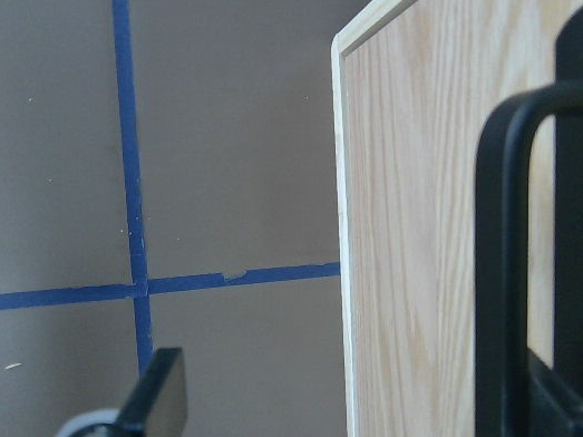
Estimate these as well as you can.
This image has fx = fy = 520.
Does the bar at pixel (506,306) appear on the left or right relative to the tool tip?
Right

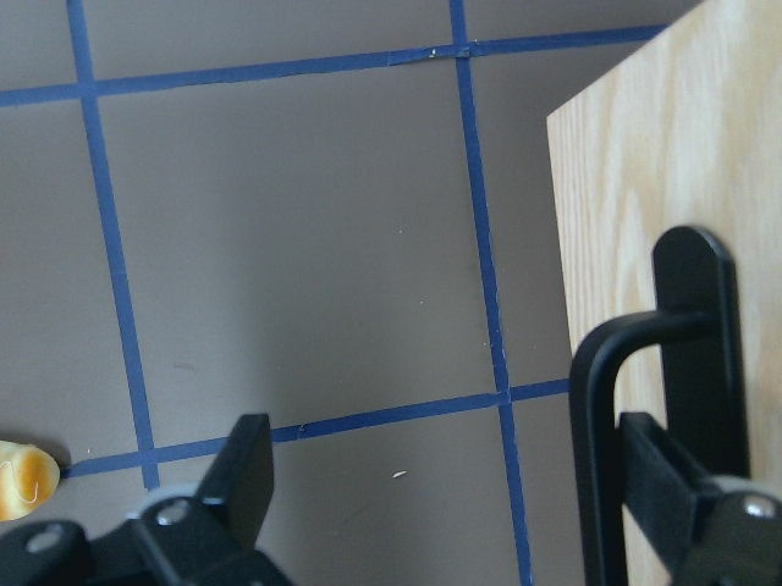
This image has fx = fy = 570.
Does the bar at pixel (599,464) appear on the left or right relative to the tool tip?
Right

